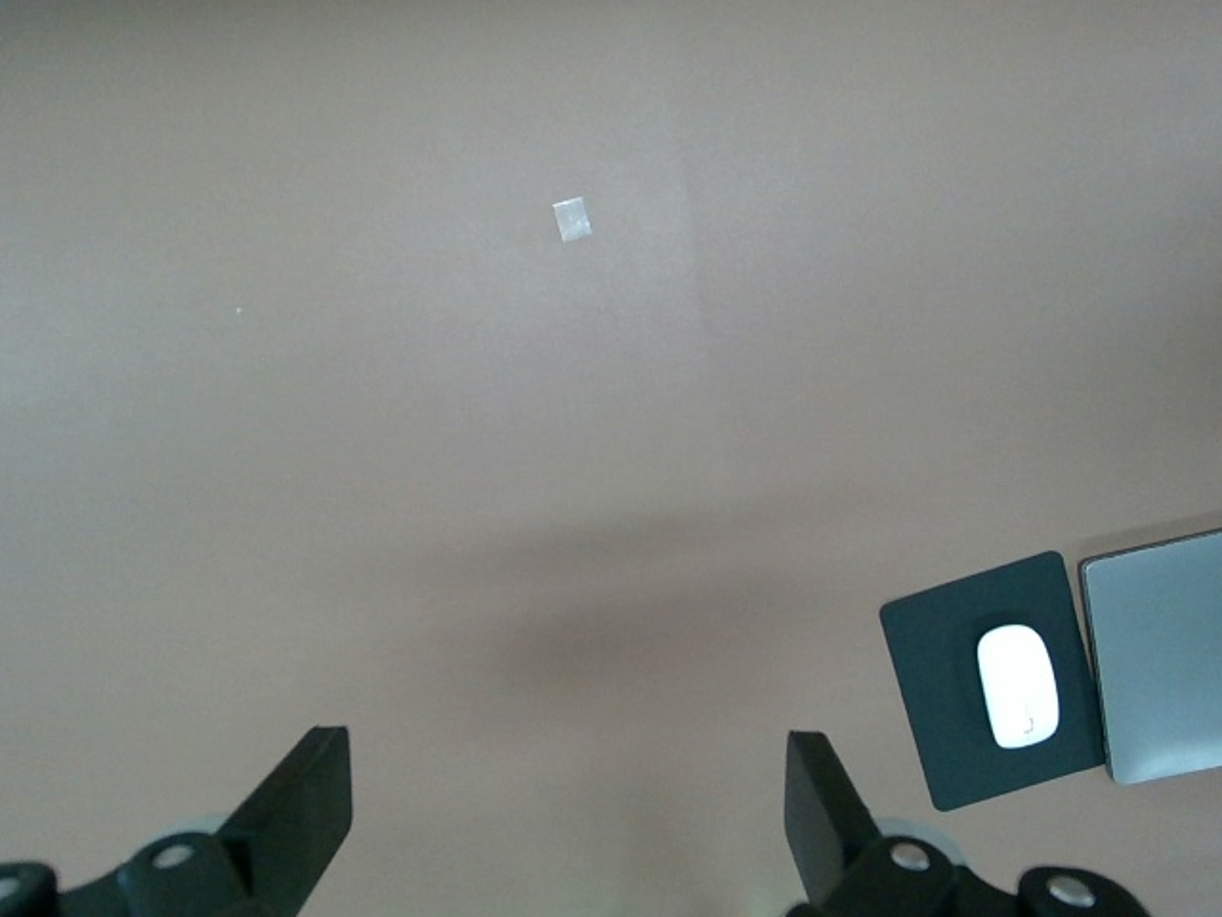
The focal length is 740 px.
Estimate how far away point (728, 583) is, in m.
0.63
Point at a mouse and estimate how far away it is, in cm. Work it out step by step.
Position in the image: (1012, 654)
Edge pixels: (983, 692), (1054, 678)
Apparent span = √((1054 - 983)² + (692 - 678)²) = 72 px
True span ≈ 6.0 cm
Depth = focal length · true span / apparent span = 740 · 6.0 / 72 = 61.7 cm
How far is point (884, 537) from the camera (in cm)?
62.1
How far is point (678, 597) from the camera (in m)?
0.63
